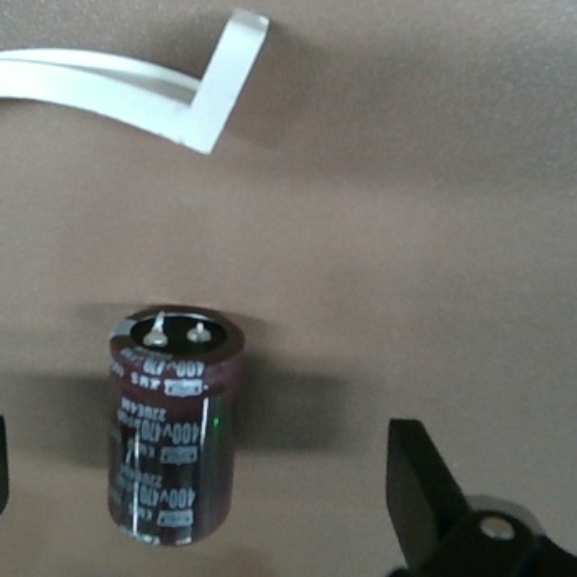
approx. length of the bench capacitor ... 5.3 cm
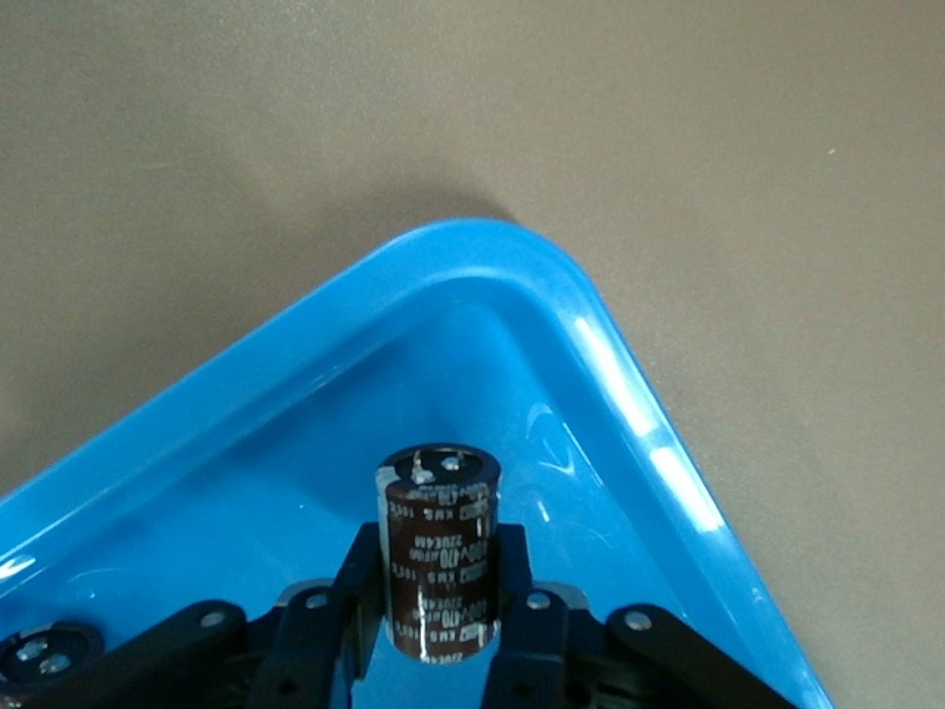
approx. length of the dark brown electrolytic capacitor ... 5.1 cm
